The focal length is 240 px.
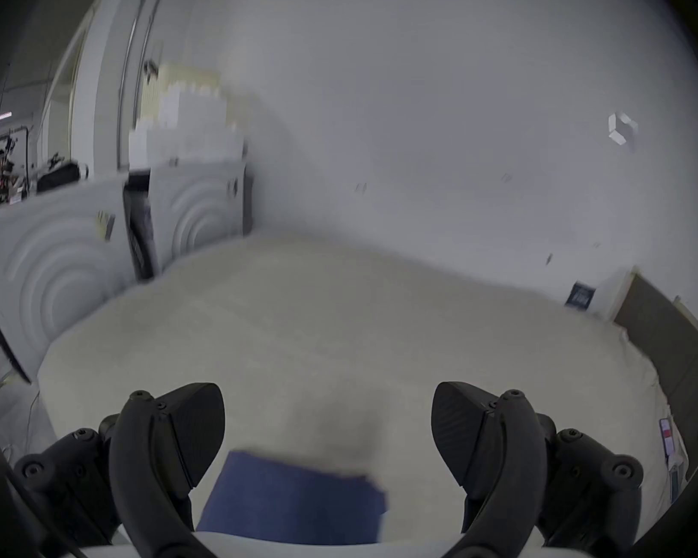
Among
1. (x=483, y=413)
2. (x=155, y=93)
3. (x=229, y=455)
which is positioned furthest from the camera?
(x=155, y=93)

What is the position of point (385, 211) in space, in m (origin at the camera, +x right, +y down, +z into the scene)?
(0.173, -0.310, 1.091)

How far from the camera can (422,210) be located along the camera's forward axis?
40.82 inches

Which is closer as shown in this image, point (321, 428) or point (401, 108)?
point (321, 428)

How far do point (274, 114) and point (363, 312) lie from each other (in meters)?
1.10

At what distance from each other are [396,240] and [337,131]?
58.8 cm

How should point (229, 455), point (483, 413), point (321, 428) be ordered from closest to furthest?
point (483, 413) < point (229, 455) < point (321, 428)

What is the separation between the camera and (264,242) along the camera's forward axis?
0.98 meters

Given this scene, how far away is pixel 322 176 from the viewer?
1110mm

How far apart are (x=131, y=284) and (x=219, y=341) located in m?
0.53

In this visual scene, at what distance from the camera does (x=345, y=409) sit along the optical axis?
0.39 metres

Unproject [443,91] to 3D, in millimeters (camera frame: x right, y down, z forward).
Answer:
(422, -791, 780)

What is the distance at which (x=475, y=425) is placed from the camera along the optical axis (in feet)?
0.22

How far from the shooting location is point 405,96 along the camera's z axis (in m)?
0.84

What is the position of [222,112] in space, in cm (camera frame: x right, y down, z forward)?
(-57.7, -78.2, 85.4)

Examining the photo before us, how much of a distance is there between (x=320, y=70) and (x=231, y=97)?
58.7cm

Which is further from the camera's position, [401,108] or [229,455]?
[401,108]

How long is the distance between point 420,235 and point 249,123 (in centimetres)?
110.0

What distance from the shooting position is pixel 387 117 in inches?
35.65

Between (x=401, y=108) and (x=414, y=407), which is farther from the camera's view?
(x=401, y=108)

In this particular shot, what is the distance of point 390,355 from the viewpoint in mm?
525

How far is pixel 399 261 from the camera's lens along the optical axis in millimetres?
1046

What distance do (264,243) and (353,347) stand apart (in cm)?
64.9
